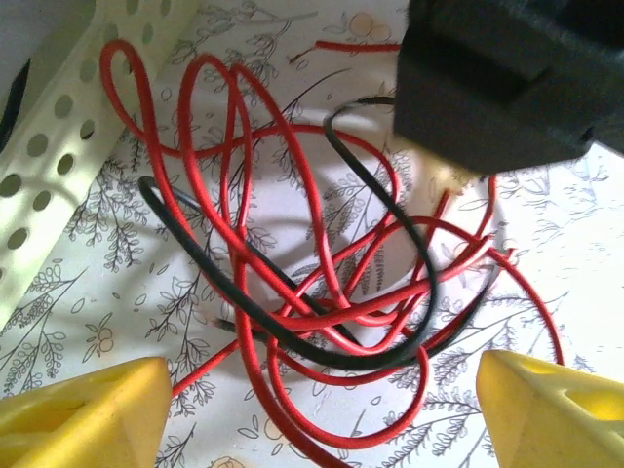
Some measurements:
(1) How much lateral travel brings the tool tip in line with the perforated basket located at [50, 146]? Roughly is fine. Say it as you would aloud.
Solution: nine centimetres left
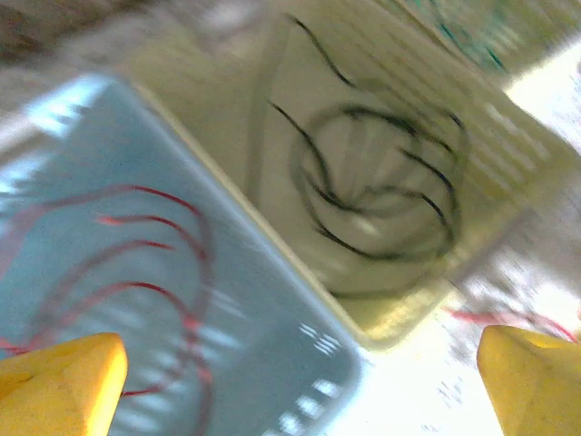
(2) How much lateral travel brings the tool tip in line with the blue basket located at [246, 382]? Roughly is fine. Say it as you would aloud.
Solution: four centimetres left
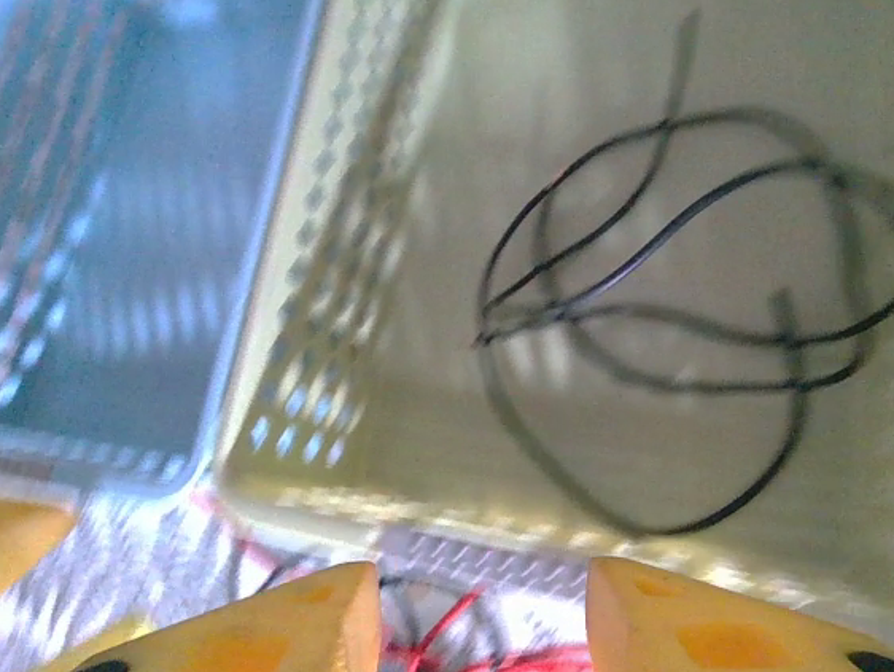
(3) How much lateral travel brings the tool tip in line with the pale yellow-green perforated plastic basket located at [328, 306]? Roughly is fine. Say it as you would aloud.
Solution: six centimetres left
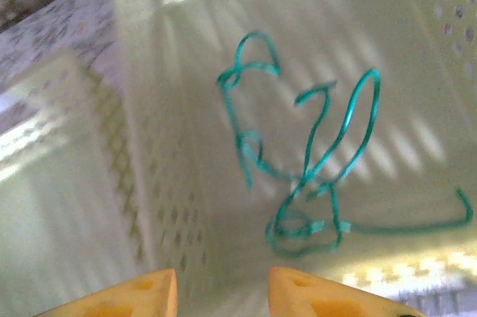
(4) How much lateral travel brings the tool tip in line with the walled pale plastic basket located at [159, 171]? Roughly is fine. Say it as you would aloud.
Solution: four centimetres left
